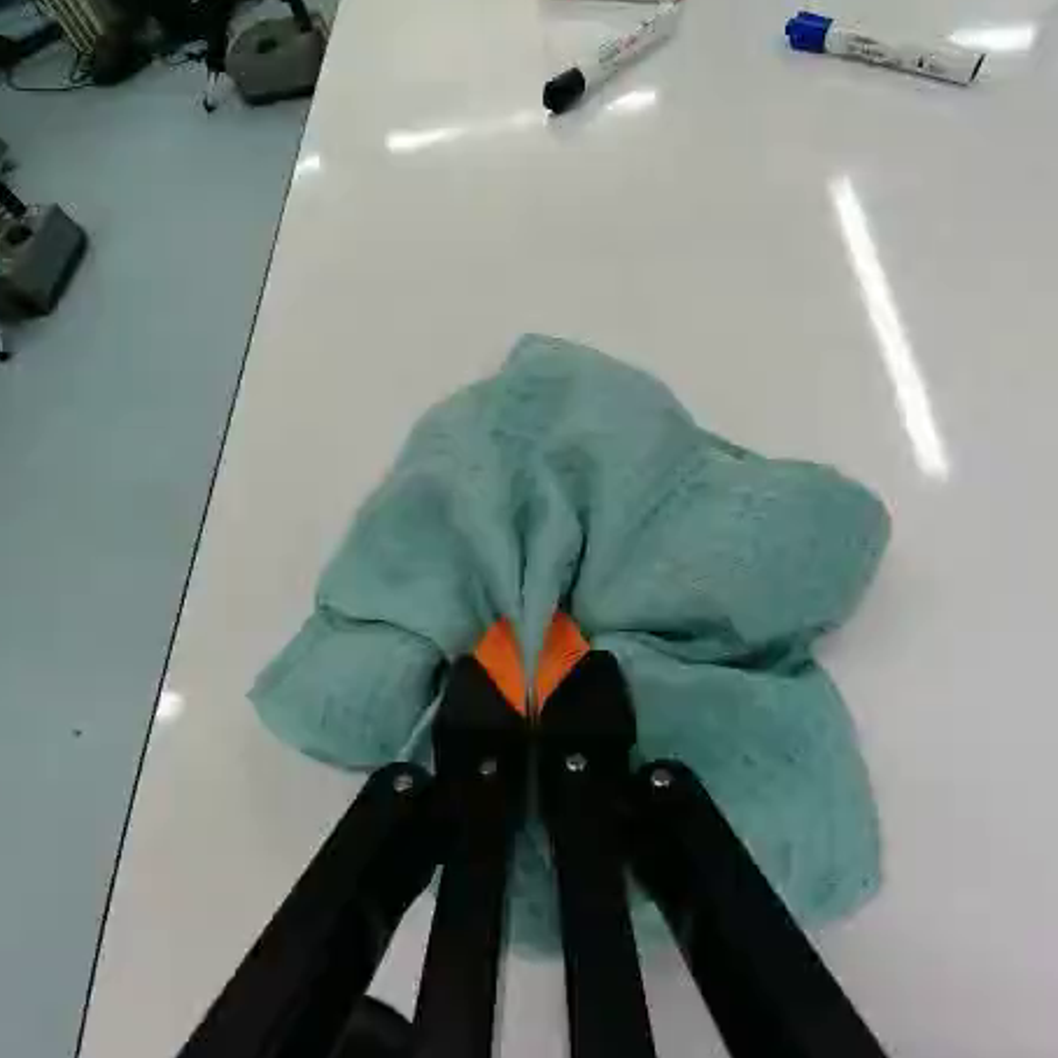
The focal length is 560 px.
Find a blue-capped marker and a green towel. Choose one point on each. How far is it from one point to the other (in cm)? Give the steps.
Blue-capped marker: pixel (814, 31), depth ≈ 34.3 cm
Green towel: pixel (560, 483), depth ≈ 19.1 cm
Gap in the image plane ≈ 34.8 cm
Depth gap = 34.3 - 19.1 = 15.2 cm
Total distance = √(gap in the image plane² + depth gap²) = √(34.8² + 15.2²) = 38.0 cm
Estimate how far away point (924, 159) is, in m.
0.293
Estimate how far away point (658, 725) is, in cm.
16.7
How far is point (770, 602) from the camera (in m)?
0.180
